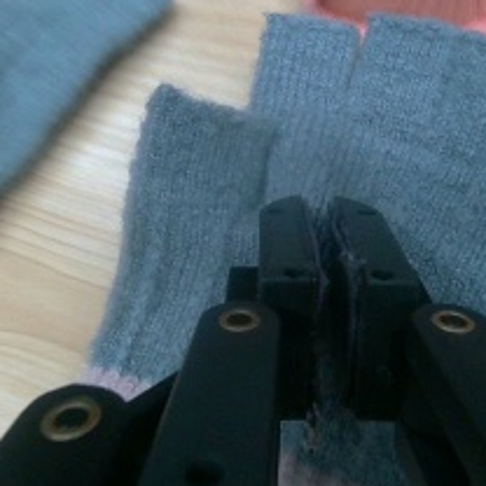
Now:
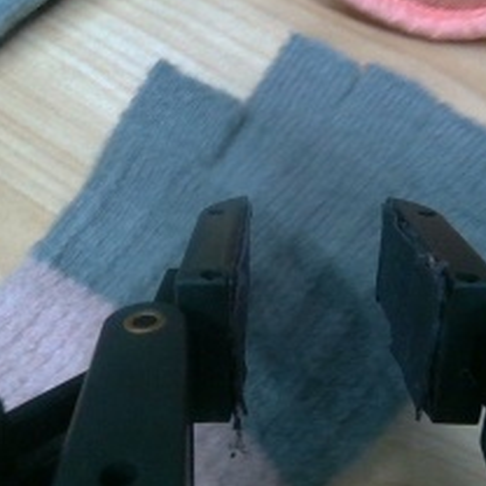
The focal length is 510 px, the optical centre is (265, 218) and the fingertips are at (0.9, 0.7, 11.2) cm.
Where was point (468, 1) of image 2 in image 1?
[456, 23]
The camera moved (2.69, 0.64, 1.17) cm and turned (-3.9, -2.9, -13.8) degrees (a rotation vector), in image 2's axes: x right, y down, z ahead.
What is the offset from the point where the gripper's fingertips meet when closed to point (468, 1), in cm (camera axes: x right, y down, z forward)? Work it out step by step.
Same point in image 1: (456, 23)
Lens distortion: small
Corrected for the turn = (456, 23) rotated by (3.9, 2.9, 13.8) degrees = (539, 35)
Shift in x = 539 − 468 = 71 px
Pixels from centre = 539 − 265 = 274 px
Depth = (focal length × move right − pixels from centre × move ahead) ÷ shift = (510 × 2.69 − 274 × 1.17) ÷ 71 = (1371.9 − 320.58) ÷ 71 = 1051.32 ÷ 71 = 14.8 cm
Right of the camera = (x − centre x) × depth ÷ focal length = (468 − 265) × 14.8 ÷ 510 = 5.9 cm
Down from the camera = (y − centre y) × depth ÷ focal length = (1 − 218) × 14.8 ÷ 510 = -6.3 cm
From the fingertips = (right, down, depth) − fingertips = (5.9, -6.3, 14.8) − (0.9, 0.7, 11.2) = (5.0, -7.0, 3.6) cm
Is that point where the fingertips would close? no
